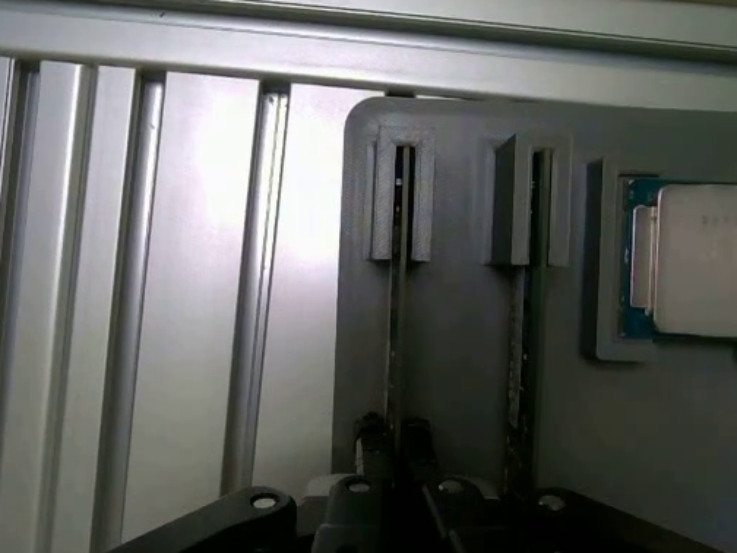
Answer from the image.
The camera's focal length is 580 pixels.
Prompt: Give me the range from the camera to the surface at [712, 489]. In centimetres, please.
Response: 17.5 cm

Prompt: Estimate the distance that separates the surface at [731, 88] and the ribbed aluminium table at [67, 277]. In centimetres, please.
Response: 21.7 cm

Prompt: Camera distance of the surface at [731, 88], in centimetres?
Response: 18.3 cm

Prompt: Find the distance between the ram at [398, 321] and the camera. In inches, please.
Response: 6.4 in

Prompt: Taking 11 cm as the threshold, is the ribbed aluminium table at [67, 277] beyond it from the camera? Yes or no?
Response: yes

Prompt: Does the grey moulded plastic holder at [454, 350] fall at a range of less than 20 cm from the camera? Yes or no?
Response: yes

